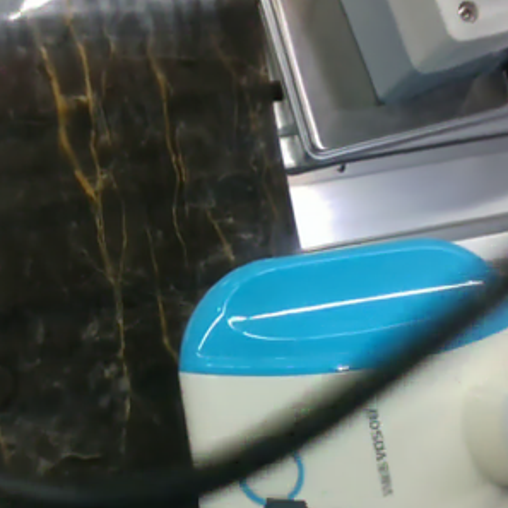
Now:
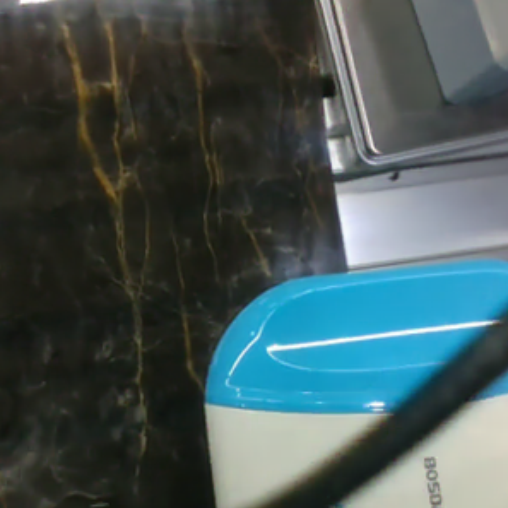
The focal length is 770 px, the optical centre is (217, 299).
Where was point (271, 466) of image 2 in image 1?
[237, 422]
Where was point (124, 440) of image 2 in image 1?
[110, 407]
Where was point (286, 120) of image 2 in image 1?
[242, 123]
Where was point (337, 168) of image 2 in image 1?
[289, 163]
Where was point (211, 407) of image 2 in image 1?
[184, 375]
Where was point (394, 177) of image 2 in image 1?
[341, 168]
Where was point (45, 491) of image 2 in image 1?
[44, 454]
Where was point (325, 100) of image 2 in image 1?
[275, 103]
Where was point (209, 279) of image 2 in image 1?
[179, 265]
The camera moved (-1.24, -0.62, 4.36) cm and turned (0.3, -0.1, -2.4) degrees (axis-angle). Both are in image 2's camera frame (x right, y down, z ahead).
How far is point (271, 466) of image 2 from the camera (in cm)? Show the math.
Match in image 1: (237, 422)
Lens distortion: small
Corrected for the turn = (237, 422) rotated by (-0.3, 0.1, 2.4) degrees = (233, 427)
Shift in y = 427 − 466 = -39 px
Pixels from centre = 427 − 299 = 128 px
Depth = (focal length × move down − pixels from centre × move ahead) ÷ shift = (770 × (-0.62) − 128 × 4.36) ÷ (-39) = (-477.4 − 558.08) ÷ (-39) = -1035.48 ÷ (-39) = 26.6 cm
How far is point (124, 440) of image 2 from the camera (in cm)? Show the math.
Match in image 1: (110, 407)
Lens distortion: small
Corrected for the turn = (110, 407) rotated by (-0.3, 0.1, 2.4) degrees = (107, 407)
Shift in y = 407 − 440 = -33 px
Pixels from centre = 407 − 299 = 108 px
Depth = (focal length × move down − pixels from centre × move ahead) ÷ shift = (770 × (-0.62) − 108 × 4.36) ÷ (-33) = (-477.4 − 470.88) ÷ (-33) = -948.28 ÷ (-33) = 28.7 cm
